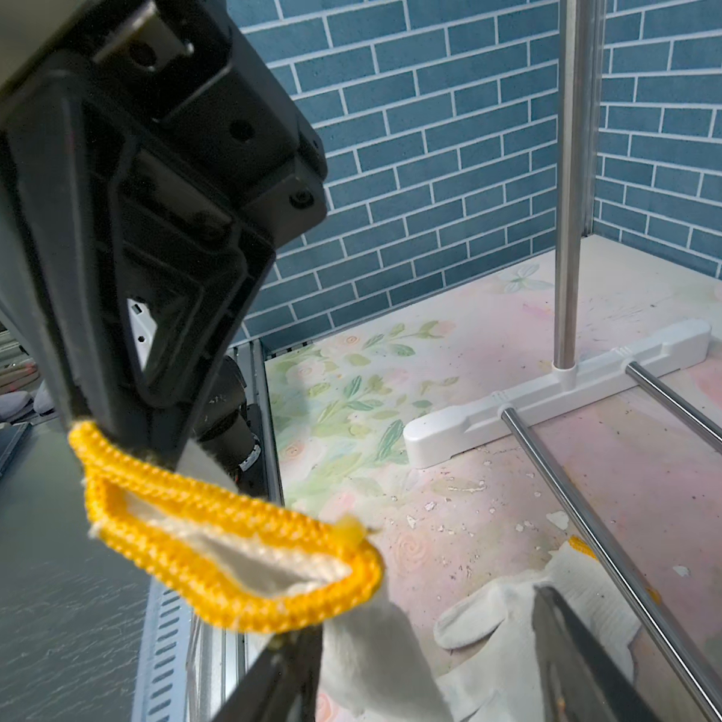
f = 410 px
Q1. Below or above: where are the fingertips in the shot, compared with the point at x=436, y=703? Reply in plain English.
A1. In the shot, the fingertips are above the point at x=436, y=703.

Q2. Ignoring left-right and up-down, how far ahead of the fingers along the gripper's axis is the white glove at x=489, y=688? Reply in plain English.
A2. 10.2 centimetres forward.

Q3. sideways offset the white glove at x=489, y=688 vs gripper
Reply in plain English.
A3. Probably 5.0 centimetres right.

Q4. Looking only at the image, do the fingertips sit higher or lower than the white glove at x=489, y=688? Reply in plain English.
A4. The fingertips are higher in the image.

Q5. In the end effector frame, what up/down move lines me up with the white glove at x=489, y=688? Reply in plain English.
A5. Move 22.6 centimetres down.

